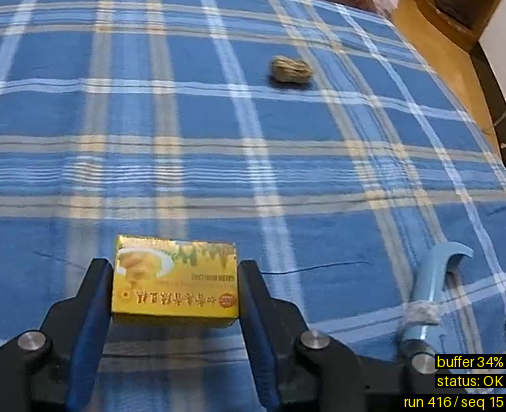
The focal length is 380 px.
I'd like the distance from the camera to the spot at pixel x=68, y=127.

17.3 centimeters

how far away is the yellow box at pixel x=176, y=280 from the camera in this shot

11.2 centimeters

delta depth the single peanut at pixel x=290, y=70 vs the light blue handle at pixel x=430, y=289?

7.4 centimeters

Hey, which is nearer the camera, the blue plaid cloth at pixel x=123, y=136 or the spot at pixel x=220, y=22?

The blue plaid cloth at pixel x=123, y=136

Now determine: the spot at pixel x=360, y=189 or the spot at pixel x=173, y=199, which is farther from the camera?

The spot at pixel x=360, y=189

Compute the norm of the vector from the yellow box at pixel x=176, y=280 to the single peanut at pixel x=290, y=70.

17.4 centimeters

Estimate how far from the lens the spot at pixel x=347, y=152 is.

22.1 centimeters

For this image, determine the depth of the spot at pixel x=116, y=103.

19.2 centimeters

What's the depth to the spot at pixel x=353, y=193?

20.4 centimeters

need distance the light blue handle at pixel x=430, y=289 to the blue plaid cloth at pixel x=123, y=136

17.1 centimeters

